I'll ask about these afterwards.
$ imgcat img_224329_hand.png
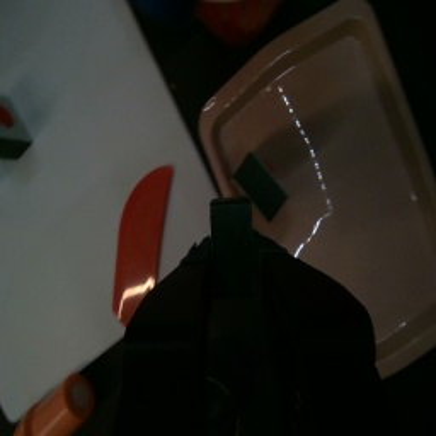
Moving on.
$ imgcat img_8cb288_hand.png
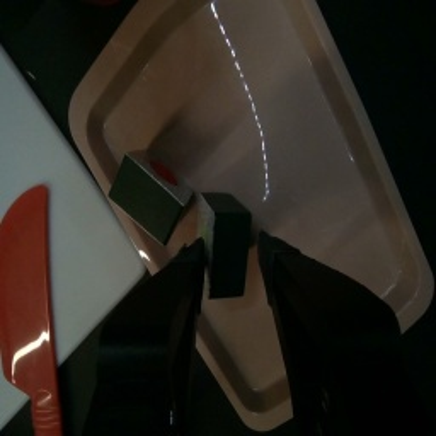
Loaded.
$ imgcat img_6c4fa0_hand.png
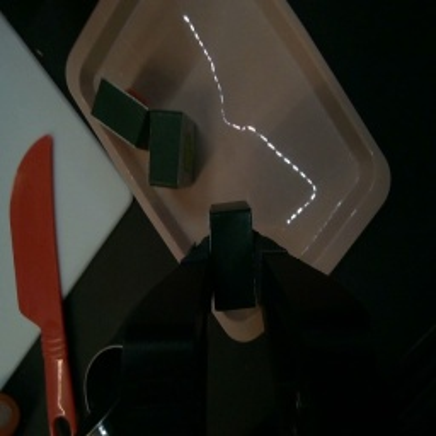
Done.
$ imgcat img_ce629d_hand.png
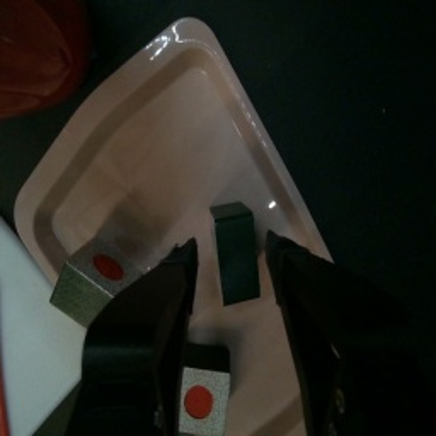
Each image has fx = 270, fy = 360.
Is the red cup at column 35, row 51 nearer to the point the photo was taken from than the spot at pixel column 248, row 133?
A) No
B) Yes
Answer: B) Yes
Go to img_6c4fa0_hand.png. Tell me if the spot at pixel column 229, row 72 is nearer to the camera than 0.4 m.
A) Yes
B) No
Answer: A) Yes
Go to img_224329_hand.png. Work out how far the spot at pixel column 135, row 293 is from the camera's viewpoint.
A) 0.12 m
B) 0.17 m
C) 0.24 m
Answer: C) 0.24 m
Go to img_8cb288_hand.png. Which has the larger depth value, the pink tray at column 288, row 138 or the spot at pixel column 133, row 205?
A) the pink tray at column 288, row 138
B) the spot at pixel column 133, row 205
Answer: A) the pink tray at column 288, row 138
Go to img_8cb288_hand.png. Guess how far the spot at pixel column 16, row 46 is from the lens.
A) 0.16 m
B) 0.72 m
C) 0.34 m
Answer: A) 0.16 m
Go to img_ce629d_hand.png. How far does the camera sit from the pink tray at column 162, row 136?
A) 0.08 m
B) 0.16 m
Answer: B) 0.16 m
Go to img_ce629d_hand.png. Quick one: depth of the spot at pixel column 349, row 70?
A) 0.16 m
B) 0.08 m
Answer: A) 0.16 m
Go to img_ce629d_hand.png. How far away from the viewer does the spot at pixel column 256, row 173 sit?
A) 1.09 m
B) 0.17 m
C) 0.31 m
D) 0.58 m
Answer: B) 0.17 m
